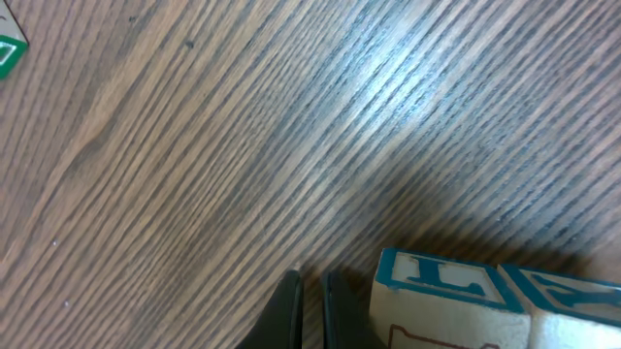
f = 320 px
Give me the depth of the surface at (295, 234). (Unit: m) Reply in plain English. Answer: The photo places the surface at (295, 234) at a depth of 0.103 m.
What depth would a depth sensor at the camera report for the surface at (42, 134) (m)? Reply in plain English. Answer: From where the picture was taken, the surface at (42, 134) is about 0.142 m away.
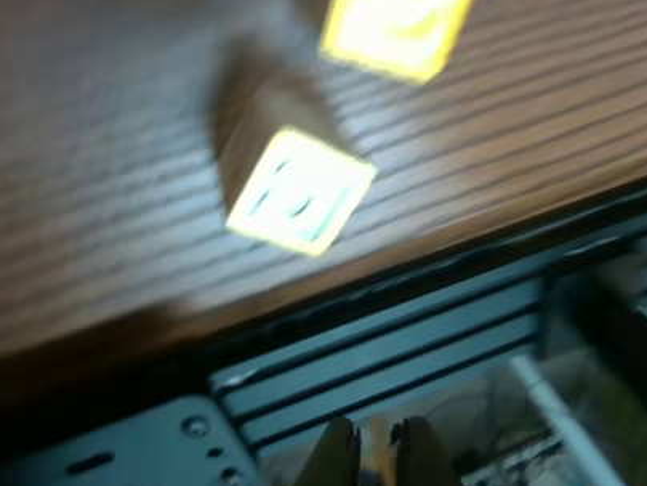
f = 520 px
Give me the depth of the surface at (458, 281). (Unit: m) Reply in plain English. Answer: The photo places the surface at (458, 281) at a depth of 0.186 m.
What depth would a depth sensor at the camera report for the surface at (287, 432) (m)? Reply in plain English. Answer: From where the picture was taken, the surface at (287, 432) is about 0.207 m away.
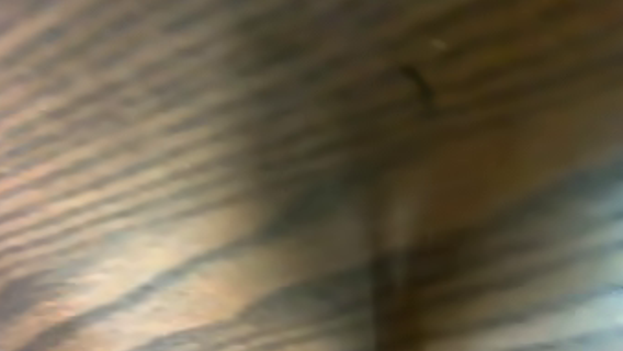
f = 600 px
Give me the depth of the surface at (54, 223). (Unit: m) Reply in plain English. Answer: The photo places the surface at (54, 223) at a depth of 0.102 m.
What depth would a depth sensor at the camera report for the surface at (46, 131) (m)? Reply in plain English. Answer: From where the picture was taken, the surface at (46, 131) is about 0.087 m away.
